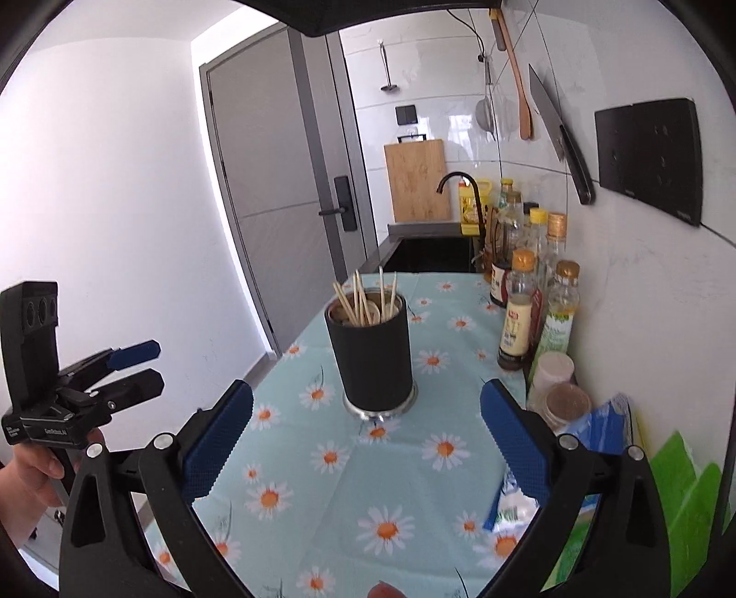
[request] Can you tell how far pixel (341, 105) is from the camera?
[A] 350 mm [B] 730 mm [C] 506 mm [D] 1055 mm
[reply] D
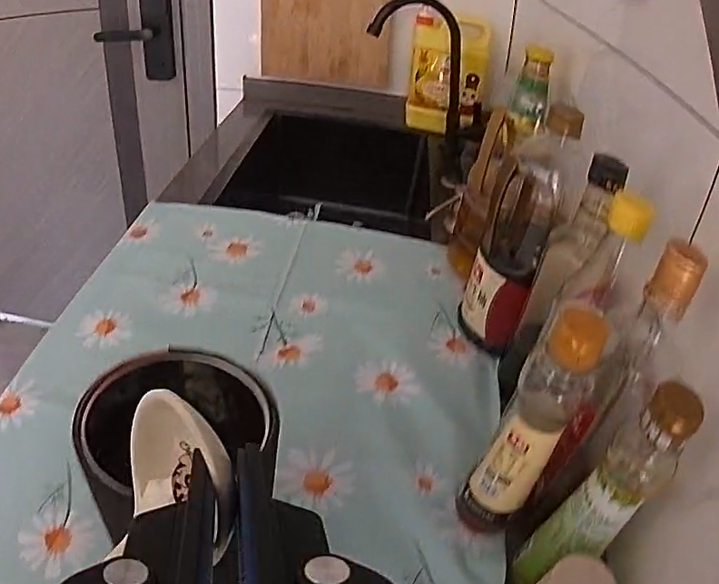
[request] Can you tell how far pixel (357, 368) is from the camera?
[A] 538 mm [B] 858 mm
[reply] A
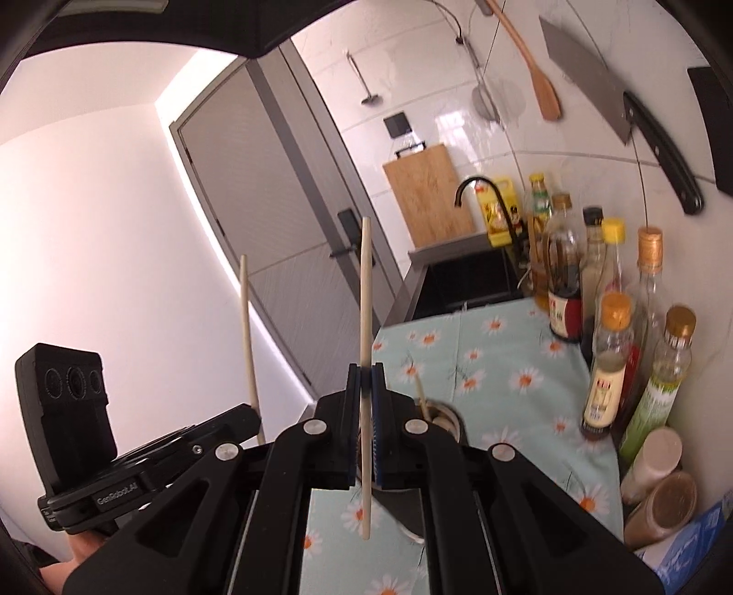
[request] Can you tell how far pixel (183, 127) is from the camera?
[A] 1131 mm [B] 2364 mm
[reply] A
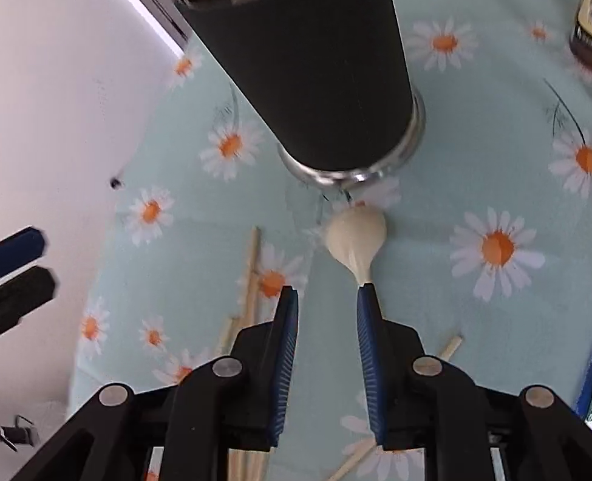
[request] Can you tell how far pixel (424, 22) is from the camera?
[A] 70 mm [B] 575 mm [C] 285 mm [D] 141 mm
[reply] C
